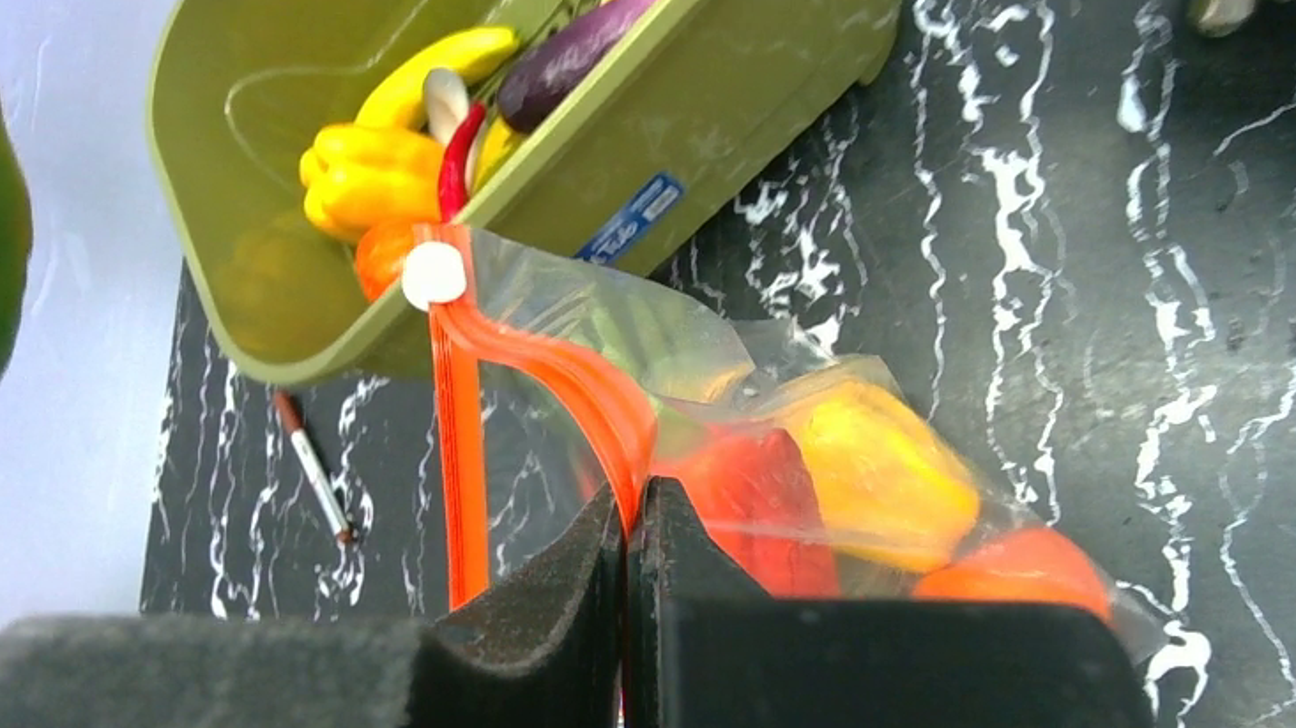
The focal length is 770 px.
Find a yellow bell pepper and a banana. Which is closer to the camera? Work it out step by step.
Yellow bell pepper: at (370, 166), depth ≈ 43.3 cm
Banana: at (474, 48), depth ≈ 48.2 cm
Comparison: 43.3 < 48.2
Answer: yellow bell pepper
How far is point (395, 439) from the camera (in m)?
0.54
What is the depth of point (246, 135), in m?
0.46
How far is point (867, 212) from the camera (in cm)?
39.6
